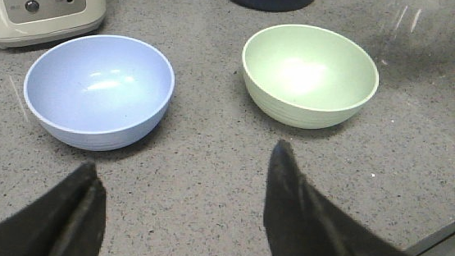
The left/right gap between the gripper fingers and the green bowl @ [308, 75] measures 0.137 meters right.
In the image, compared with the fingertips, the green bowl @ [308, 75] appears higher.
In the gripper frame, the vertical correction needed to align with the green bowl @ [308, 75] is 0.059 meters down.
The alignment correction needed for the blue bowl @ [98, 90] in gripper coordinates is 0.093 meters left and 0.062 meters down.
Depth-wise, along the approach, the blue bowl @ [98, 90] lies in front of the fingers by 0.302 meters.
